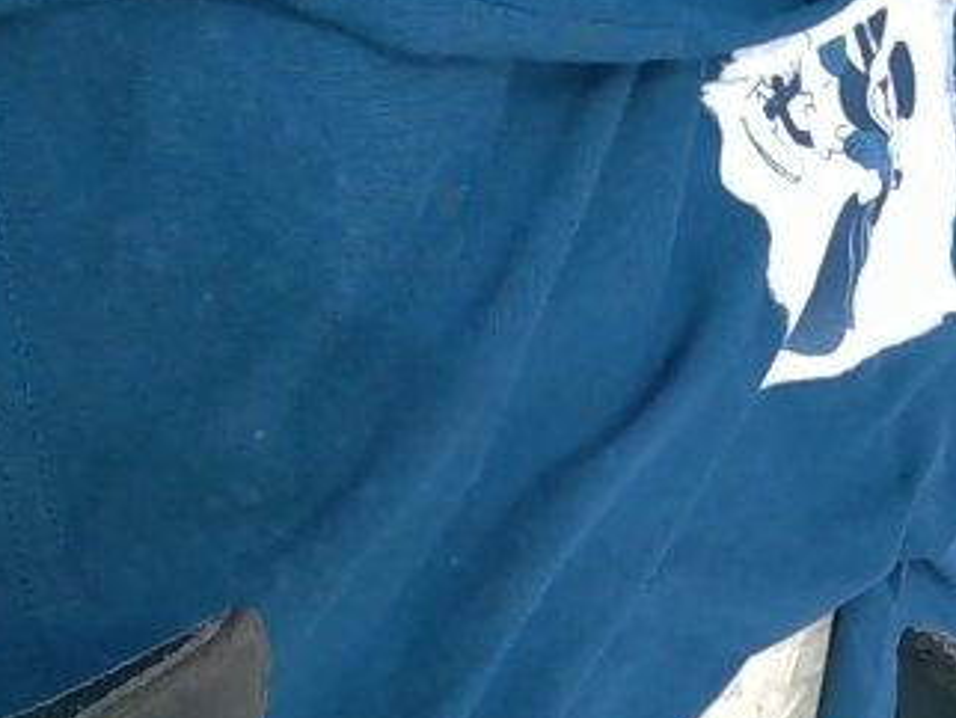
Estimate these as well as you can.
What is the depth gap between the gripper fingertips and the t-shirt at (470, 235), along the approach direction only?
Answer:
4.9 in.
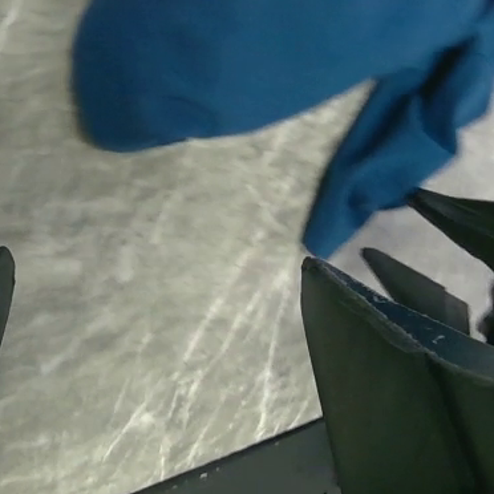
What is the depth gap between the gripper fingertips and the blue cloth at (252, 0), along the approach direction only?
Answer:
3.0 in.
